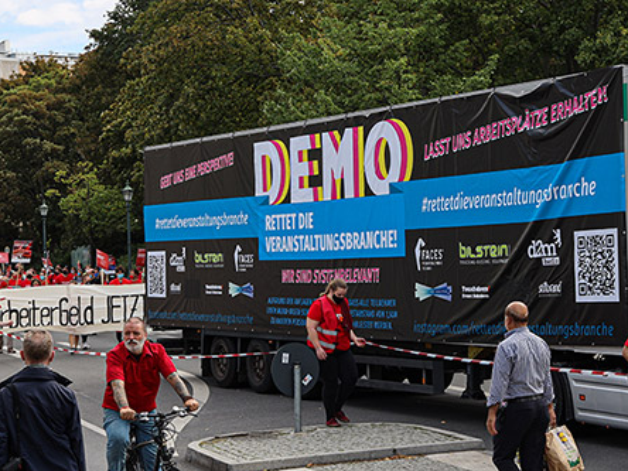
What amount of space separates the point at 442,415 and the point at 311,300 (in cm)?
268

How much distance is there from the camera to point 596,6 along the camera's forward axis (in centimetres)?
2978

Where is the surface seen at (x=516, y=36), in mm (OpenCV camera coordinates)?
(4852, -4777, 31345)

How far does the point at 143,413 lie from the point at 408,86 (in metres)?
20.2

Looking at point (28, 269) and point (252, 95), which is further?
point (28, 269)

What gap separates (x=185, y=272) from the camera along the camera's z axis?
72.4ft

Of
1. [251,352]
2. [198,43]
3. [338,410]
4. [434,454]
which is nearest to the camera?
[434,454]

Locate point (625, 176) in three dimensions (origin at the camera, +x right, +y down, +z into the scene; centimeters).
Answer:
(314, -60, 1313)

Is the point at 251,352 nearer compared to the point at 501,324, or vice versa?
the point at 501,324

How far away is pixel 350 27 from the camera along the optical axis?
3015cm

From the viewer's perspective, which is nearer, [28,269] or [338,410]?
[338,410]

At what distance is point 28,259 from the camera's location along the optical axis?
68990 mm

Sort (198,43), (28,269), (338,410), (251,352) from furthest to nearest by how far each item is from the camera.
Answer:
1. (28,269)
2. (198,43)
3. (251,352)
4. (338,410)

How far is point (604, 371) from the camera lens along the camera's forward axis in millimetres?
13651

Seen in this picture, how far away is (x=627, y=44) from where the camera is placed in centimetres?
2817

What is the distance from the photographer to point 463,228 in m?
15.6

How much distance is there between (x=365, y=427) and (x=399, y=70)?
604 inches

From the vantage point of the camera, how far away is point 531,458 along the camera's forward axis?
9719 millimetres

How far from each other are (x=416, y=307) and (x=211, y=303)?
5.60 metres

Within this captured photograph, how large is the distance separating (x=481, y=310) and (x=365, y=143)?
128 inches

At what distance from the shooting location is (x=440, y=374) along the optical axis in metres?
16.3

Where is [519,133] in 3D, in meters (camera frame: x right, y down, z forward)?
(2.32, -1.15, 14.75)

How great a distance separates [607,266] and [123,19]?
54.9 m
